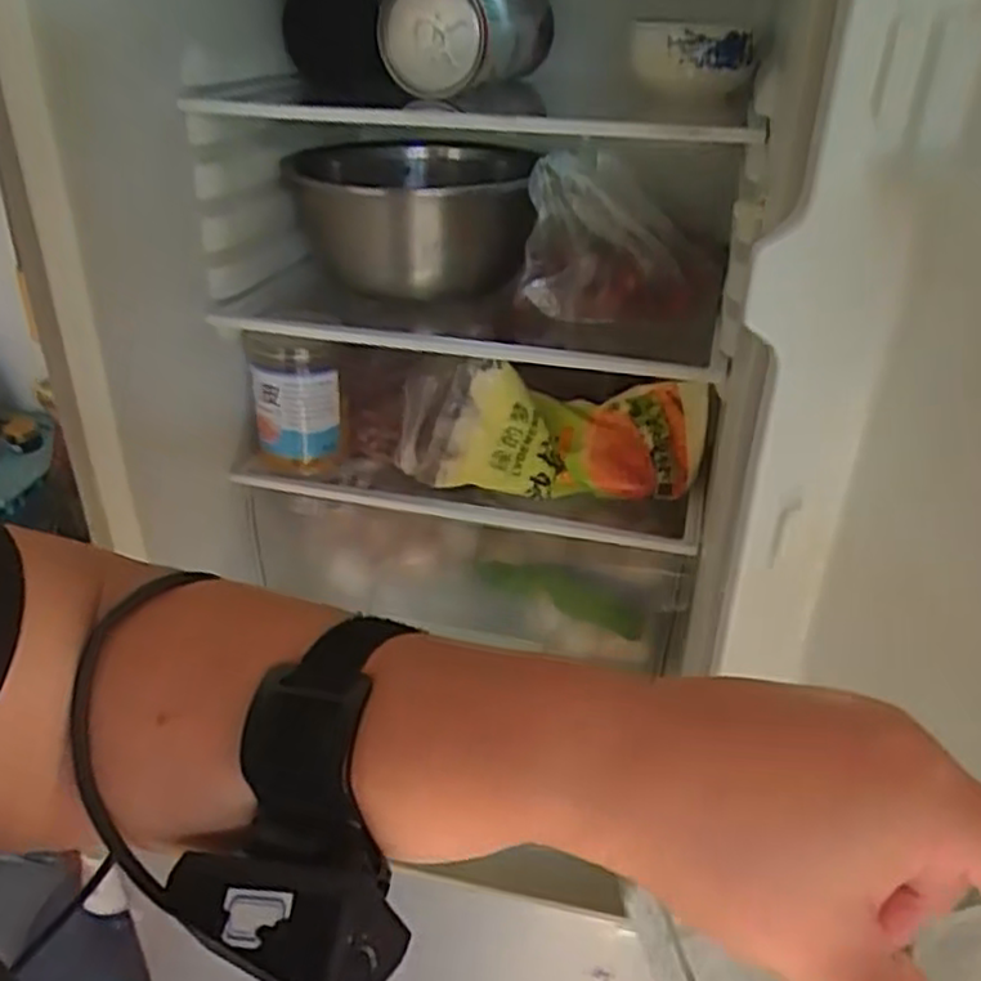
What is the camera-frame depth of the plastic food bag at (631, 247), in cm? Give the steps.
Opposite edges: (522, 272), (719, 272)
True size parallel to the image plane: about 15.6 cm
Apparent size = 719 - 522 = 197 px
Focal length: about 880 px
Depth = focal length * true size / apparent size = 880 * 15.6 / 197 = 69.7 cm
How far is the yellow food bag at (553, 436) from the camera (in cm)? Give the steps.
Opposite edges: (402, 418), (703, 450)
True size parallel to the image plane: about 25.7 cm
Apparent size = sqrt((703 - 402)^2 + (450 - 418)^2) = 303 px
Depth = focal length * true size / apparent size = 880 * 25.7 / 303 = 74.6 cm
